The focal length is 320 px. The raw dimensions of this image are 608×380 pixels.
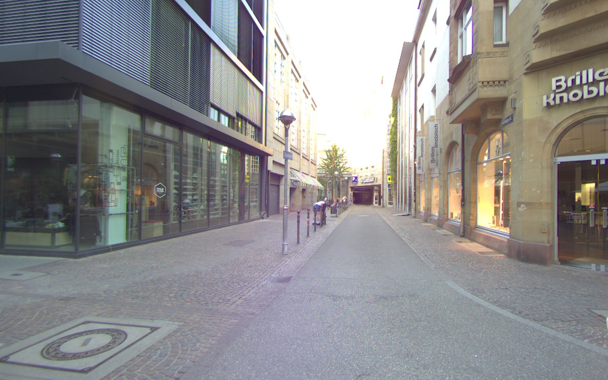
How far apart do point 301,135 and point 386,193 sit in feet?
57.1

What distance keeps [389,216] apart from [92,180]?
17189 mm

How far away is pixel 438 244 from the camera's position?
949 centimetres

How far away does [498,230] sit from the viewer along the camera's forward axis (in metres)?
8.97

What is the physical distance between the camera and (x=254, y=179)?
66.4 ft

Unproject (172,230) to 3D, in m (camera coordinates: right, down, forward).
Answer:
(-4.47, 1.32, 11.05)

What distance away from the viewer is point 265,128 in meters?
21.2

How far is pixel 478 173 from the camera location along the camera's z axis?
11.0 m

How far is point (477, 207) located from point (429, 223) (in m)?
4.78

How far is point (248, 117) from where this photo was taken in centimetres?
1754

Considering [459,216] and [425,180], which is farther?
[425,180]

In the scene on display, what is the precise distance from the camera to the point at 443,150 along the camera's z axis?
14678mm

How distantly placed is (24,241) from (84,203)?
1514 millimetres

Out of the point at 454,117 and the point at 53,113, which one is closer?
the point at 53,113

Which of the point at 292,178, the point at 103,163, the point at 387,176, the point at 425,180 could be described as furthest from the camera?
the point at 387,176

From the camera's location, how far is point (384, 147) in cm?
4558

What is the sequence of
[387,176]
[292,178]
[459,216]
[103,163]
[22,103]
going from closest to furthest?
1. [103,163]
2. [22,103]
3. [459,216]
4. [292,178]
5. [387,176]

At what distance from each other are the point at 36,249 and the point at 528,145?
1144cm

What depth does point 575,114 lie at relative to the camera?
21.4 ft

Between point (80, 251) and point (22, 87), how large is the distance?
3.95 meters

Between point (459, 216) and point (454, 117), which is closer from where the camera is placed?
point (454, 117)

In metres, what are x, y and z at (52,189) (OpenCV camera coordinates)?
(-13.68, -0.01, 17.80)

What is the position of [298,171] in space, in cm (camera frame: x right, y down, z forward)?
(-52, -167, 3090)
